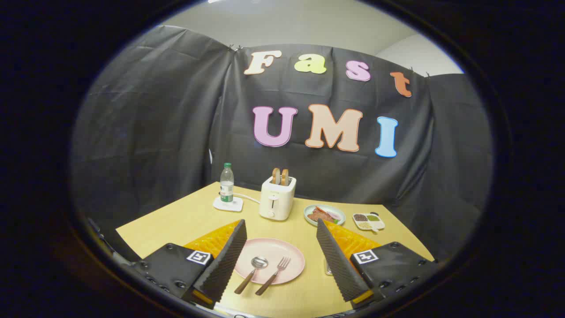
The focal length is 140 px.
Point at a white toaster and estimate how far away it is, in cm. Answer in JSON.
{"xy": [277, 194], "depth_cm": 53.6}
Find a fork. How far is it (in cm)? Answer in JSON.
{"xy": [285, 261], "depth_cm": 33.0}
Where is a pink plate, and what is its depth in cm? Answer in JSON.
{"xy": [271, 248], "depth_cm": 37.9}
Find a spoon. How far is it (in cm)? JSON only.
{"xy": [259, 263], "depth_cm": 30.5}
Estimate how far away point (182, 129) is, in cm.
75.1
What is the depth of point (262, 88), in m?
0.924
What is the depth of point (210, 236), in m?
0.096
